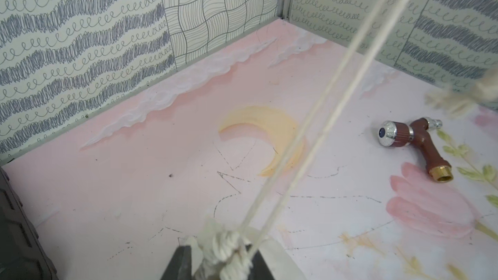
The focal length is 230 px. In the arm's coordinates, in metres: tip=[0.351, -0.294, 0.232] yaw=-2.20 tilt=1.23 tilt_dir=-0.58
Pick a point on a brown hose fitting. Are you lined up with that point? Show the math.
Brown hose fitting: at (416, 143)
Spot straight below the gripper: (217, 258)
Error right in the image ~ 0.295 m
Error up in the image ~ 0.207 m
Image right, in the arm's axes = (cos(yaw), sin(yaw)) = (cos(-2.20), sin(-2.20)) = (-0.589, -0.808)
Image up, in the arm's axes = (-sin(yaw), cos(yaw)) = (0.808, -0.589)
Move = error right * image right + error up * image up = 0.295 * (-0.589, -0.808) + 0.207 * (0.808, -0.589) = (-0.006, -0.360) m
Target = tip + move = (0.351, -0.294) + (-0.006, -0.360) = (0.345, -0.654) m
Distance to move = sqrt((-0.006)**2 + (-0.360)**2) = 0.360 m
Lined up (within 0.02 m)? 0.360 >= 0.02, so no
